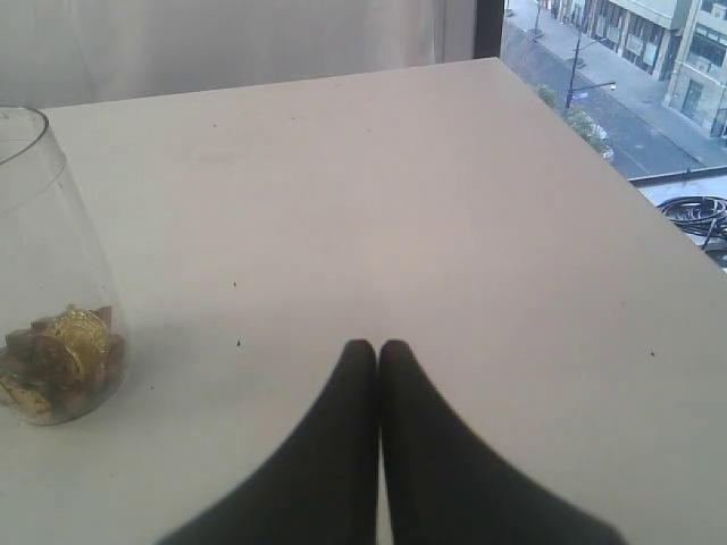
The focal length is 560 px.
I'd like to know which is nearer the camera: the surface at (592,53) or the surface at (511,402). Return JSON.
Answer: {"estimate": "surface at (511,402)"}
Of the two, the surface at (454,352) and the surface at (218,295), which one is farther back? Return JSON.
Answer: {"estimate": "surface at (218,295)"}
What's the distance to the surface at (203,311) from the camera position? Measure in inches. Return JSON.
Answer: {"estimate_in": 15.2}
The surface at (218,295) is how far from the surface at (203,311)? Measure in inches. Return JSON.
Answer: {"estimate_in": 0.7}
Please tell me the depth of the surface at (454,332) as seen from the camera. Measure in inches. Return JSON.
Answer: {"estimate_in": 13.9}
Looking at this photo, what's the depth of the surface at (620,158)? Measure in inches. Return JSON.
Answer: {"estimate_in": 80.2}
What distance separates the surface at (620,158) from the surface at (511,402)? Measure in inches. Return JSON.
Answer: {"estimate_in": 77.5}
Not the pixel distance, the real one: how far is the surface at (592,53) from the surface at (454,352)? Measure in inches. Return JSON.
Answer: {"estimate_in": 95.6}
